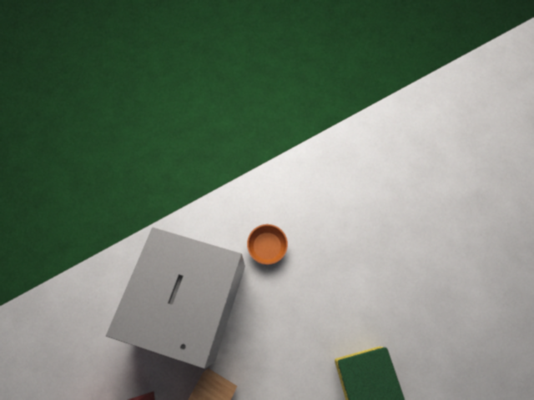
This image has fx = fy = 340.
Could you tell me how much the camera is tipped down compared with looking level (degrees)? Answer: 69
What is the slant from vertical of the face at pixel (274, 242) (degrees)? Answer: 90
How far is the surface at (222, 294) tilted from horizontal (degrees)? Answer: 1
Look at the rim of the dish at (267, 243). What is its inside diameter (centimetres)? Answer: 4.7
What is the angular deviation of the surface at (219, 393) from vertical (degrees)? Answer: 90
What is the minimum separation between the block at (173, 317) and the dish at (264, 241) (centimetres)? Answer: 1.2
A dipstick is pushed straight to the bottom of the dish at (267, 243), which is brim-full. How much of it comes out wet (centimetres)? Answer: 1.3
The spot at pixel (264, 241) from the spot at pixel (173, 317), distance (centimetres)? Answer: 15.2
